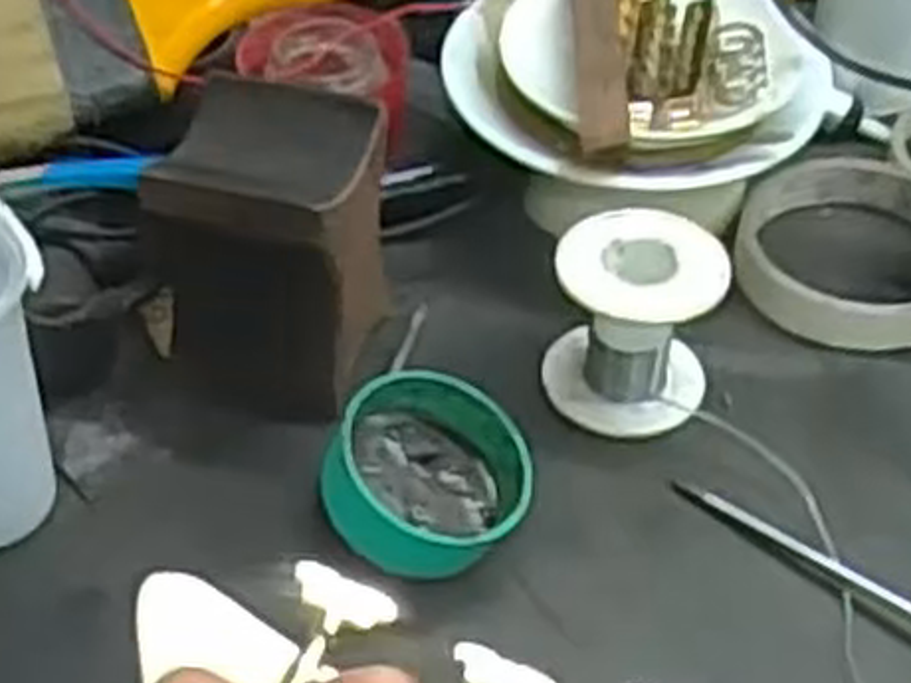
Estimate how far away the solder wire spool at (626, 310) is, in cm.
49.5
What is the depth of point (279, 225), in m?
0.47
